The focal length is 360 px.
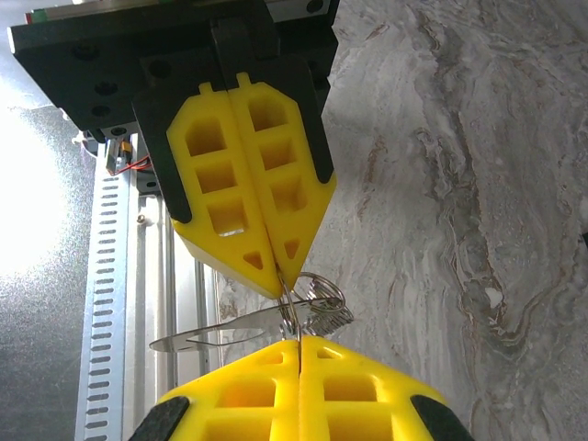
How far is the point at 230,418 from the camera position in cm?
5.9

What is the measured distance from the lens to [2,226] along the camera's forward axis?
0.381 metres

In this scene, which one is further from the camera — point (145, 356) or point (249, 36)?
point (145, 356)

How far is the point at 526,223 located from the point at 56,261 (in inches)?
20.75

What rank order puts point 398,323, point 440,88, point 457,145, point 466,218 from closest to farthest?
point 398,323
point 466,218
point 457,145
point 440,88

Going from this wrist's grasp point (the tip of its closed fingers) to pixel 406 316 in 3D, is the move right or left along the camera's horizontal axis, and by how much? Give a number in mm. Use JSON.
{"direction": "right", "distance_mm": 114}

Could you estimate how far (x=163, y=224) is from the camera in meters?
0.394

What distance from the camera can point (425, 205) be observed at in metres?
0.423

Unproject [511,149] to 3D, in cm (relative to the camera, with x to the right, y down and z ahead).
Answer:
(28.2, -9.3, 46.4)

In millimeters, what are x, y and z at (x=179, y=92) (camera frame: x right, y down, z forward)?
(-33, -37, 103)

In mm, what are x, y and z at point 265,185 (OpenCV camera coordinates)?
(-9, -11, 107)

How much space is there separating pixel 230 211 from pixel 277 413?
63 mm

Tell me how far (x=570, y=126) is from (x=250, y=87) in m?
0.551

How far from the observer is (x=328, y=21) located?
140 millimetres

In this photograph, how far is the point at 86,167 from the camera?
417 mm

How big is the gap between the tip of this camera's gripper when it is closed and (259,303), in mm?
278

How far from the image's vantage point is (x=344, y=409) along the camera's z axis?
60 mm

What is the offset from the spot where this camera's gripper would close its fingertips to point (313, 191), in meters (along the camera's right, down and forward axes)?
(0.005, -0.045, 0.018)

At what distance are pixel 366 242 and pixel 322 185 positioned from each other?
0.298m

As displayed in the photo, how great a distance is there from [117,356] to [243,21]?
33.6cm

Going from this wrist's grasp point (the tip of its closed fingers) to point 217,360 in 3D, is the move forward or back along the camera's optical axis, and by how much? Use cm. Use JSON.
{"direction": "forward", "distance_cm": 24.9}

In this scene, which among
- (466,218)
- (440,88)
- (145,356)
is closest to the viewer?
(145,356)

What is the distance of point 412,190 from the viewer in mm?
430

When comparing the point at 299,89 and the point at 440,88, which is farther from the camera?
the point at 440,88

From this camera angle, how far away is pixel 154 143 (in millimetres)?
101

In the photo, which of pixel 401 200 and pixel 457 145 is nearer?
pixel 401 200

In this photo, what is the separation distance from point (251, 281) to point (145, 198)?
339 mm
